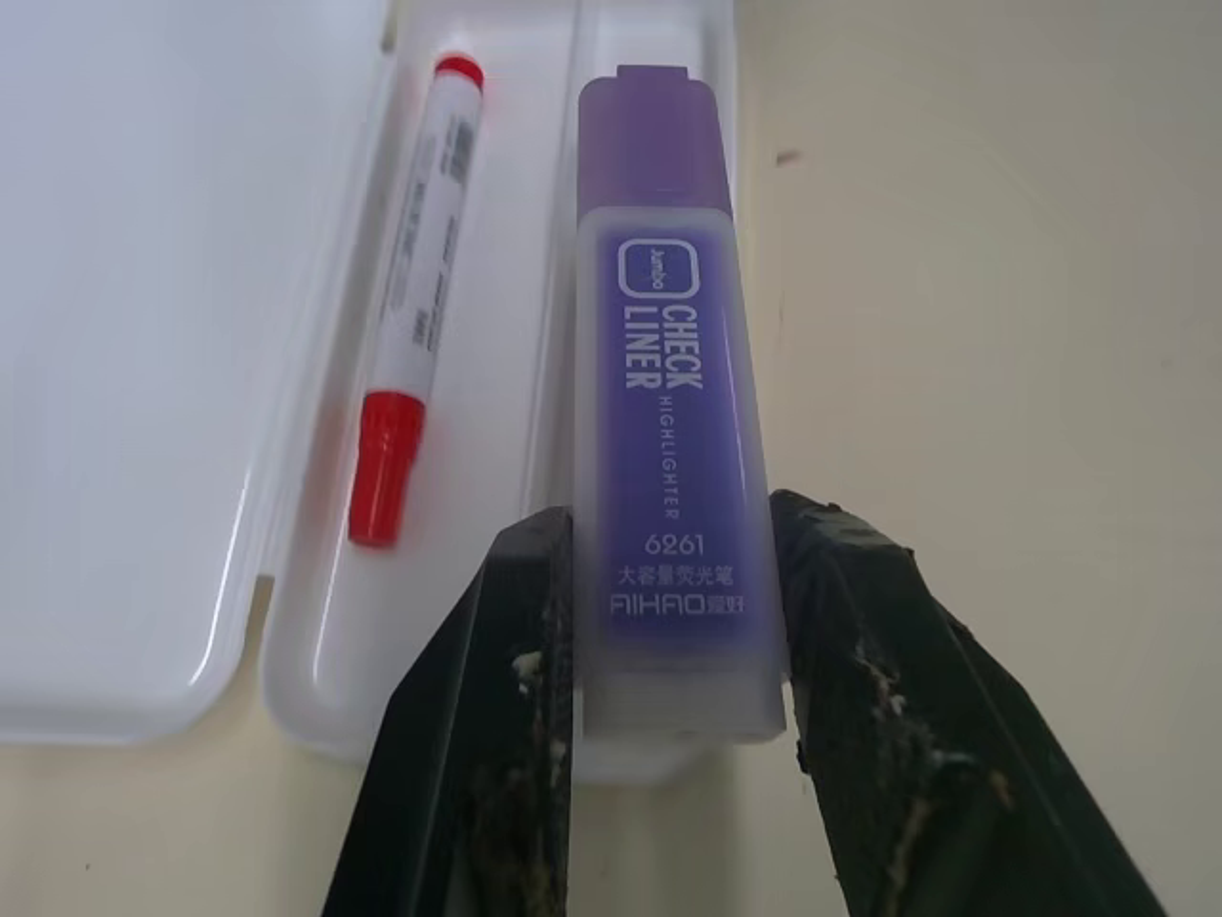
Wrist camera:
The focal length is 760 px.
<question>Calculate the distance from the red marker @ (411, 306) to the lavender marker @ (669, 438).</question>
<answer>In the real scene, the red marker @ (411, 306) and the lavender marker @ (669, 438) are separated by 103 mm, point to point.</answer>
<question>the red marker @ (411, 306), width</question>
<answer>To grasp the red marker @ (411, 306), the gripper must open about 13 mm.</answer>
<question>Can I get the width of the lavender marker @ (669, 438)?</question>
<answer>To fit around the lavender marker @ (669, 438), the fingers should spread 23 mm.</answer>
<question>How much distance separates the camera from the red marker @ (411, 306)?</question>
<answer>The camera is separated from the red marker @ (411, 306) by 174 mm.</answer>
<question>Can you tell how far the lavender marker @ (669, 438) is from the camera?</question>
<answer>From the viewpoint of this photo, the lavender marker @ (669, 438) is 92 mm away.</answer>
